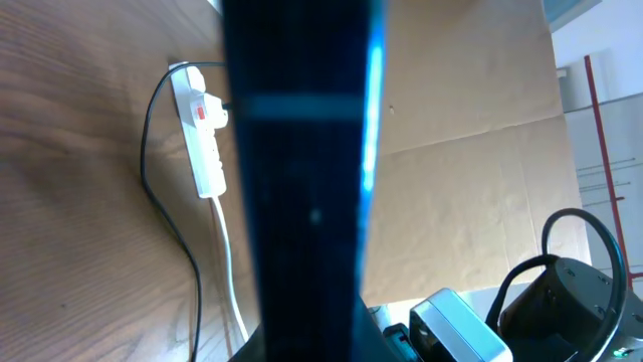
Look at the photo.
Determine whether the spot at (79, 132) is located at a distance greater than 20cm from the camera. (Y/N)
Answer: Y.
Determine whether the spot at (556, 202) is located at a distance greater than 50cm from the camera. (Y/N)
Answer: Y.
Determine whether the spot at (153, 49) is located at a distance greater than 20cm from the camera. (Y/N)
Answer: Y.
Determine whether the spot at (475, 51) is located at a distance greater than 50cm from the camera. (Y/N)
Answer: Y.
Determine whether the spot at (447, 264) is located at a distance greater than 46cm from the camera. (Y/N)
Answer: Y.
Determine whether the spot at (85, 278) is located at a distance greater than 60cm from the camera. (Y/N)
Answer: N.
